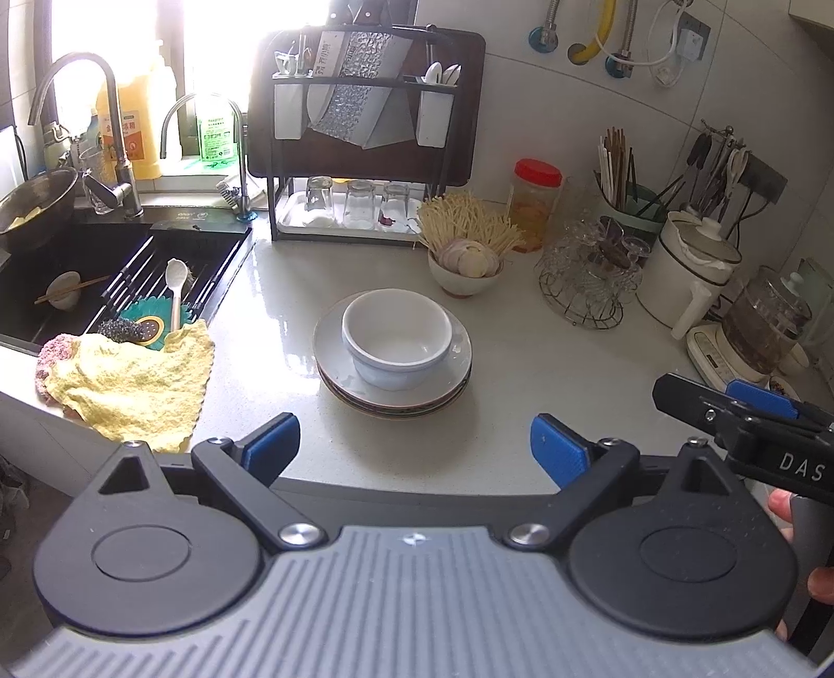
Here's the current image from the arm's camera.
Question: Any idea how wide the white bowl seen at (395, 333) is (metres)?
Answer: About 0.116 metres.

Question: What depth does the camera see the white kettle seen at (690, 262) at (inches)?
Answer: About 21.8 inches.

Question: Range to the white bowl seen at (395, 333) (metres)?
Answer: About 0.473 metres.

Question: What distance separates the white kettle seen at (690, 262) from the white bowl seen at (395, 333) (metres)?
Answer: About 0.528 metres.

